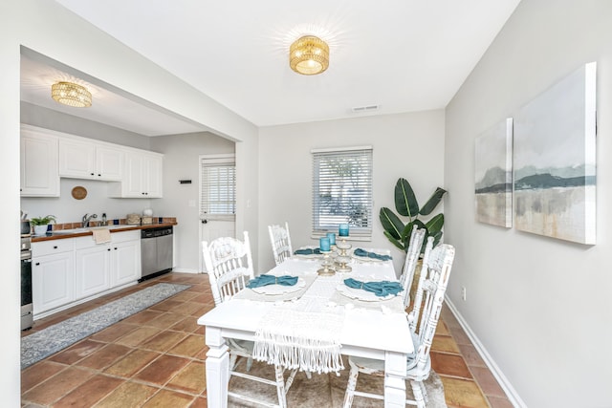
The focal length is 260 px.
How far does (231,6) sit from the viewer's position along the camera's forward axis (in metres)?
1.71

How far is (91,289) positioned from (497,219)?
181 inches

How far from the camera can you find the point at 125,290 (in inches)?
150

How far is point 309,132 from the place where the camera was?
4.17 meters

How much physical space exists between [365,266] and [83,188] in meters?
4.27

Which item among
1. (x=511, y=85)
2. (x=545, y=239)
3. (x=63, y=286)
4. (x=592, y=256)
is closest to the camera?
(x=592, y=256)

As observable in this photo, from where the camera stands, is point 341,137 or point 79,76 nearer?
point 79,76

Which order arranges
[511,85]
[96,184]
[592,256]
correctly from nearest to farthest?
[592,256]
[511,85]
[96,184]

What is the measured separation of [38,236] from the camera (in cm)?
302

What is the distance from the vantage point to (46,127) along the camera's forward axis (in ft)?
11.3

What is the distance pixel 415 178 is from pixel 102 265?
451 cm

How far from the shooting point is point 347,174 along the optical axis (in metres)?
3.99

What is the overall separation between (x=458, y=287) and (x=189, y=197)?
4.42 m

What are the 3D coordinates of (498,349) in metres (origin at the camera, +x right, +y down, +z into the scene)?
(1.41, 1.07, 1.91)

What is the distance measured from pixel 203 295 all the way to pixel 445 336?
2.98 m

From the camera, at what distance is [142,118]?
389 centimetres

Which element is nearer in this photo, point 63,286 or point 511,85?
point 511,85

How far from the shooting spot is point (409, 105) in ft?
11.4

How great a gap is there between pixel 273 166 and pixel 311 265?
2.47 m

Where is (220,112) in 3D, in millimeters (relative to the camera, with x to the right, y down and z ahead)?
(-1118, -1199, 3398)

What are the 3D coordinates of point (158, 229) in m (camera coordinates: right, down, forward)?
(-2.53, 0.44, 4.46)

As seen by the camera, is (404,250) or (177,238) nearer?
(404,250)

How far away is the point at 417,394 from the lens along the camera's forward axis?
1.38 metres
